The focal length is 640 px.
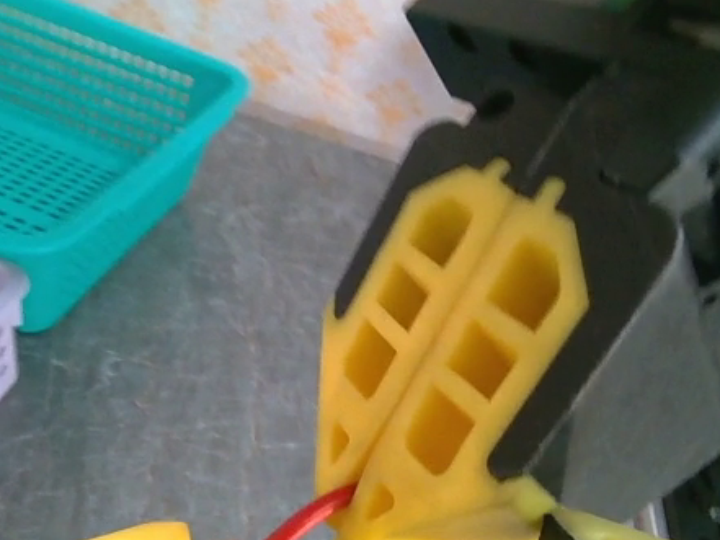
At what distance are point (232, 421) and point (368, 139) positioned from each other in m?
0.42

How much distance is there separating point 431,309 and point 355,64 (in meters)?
0.62

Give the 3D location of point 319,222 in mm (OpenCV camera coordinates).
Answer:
(-35, -40, 556)

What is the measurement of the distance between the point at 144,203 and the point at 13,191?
0.439 feet

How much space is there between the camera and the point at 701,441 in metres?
0.10

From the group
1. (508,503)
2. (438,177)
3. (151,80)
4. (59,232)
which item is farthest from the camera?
(151,80)

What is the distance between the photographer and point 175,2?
67.2 cm

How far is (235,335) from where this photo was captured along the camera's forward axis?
434 millimetres

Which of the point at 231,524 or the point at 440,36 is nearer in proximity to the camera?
the point at 440,36

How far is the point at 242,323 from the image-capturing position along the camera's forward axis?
44.3cm

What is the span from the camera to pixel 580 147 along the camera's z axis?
0.09 metres

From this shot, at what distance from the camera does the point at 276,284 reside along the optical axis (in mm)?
482

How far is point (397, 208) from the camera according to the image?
109 millimetres

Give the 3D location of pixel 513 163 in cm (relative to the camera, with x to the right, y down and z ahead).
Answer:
(2.2, -1.5, 9.5)

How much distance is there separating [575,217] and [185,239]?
44.1cm

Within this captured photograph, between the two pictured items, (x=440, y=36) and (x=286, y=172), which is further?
(x=286, y=172)

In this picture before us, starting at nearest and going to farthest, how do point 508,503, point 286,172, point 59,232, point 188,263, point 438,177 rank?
point 508,503, point 438,177, point 59,232, point 188,263, point 286,172

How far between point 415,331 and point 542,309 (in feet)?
0.06

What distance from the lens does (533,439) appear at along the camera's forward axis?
0.261ft

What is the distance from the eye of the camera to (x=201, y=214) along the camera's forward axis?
52.2 centimetres

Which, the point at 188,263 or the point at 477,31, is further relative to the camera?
the point at 188,263

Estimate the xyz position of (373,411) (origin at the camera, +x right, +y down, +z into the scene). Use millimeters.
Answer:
(2, 22, 100)

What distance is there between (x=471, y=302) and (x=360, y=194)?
518mm
